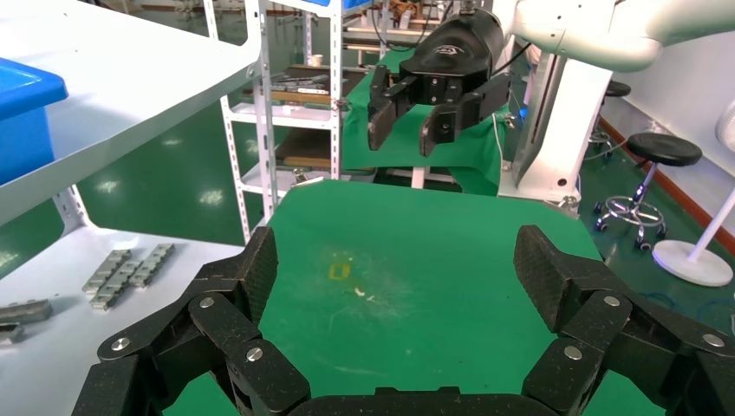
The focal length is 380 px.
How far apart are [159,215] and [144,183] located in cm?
42.5

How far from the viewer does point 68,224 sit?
2.691 ft

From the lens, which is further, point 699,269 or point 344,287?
point 699,269

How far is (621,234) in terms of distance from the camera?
225.2cm

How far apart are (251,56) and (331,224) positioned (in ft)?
1.008

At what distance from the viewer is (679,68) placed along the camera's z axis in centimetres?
268.4

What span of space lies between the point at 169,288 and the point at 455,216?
21.89 inches

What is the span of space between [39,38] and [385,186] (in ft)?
1.987

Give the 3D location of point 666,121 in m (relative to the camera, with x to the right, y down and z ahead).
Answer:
(2.200, -0.671, 2.752)

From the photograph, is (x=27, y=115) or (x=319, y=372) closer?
(x=27, y=115)

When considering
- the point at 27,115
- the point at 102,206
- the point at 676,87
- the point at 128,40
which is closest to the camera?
the point at 27,115

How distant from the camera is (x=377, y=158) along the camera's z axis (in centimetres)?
141.2

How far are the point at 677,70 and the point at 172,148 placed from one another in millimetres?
3727

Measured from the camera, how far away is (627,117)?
3235 mm

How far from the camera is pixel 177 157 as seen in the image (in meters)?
2.695

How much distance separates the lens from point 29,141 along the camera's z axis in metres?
0.271

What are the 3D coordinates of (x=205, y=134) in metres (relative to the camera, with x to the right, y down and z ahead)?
(-1.320, -0.633, 3.052)

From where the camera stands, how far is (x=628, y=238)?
2.223 metres

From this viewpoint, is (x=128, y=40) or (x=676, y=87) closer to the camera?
(x=128, y=40)

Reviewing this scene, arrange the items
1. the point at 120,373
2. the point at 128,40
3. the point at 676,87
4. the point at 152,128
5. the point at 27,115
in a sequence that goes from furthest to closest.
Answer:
the point at 676,87 → the point at 128,40 → the point at 152,128 → the point at 27,115 → the point at 120,373

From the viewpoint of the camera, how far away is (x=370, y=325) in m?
0.505

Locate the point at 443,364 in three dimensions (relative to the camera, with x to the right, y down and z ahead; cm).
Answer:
(9.2, 18.6, 46.1)

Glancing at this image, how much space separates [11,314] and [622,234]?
2.674 meters
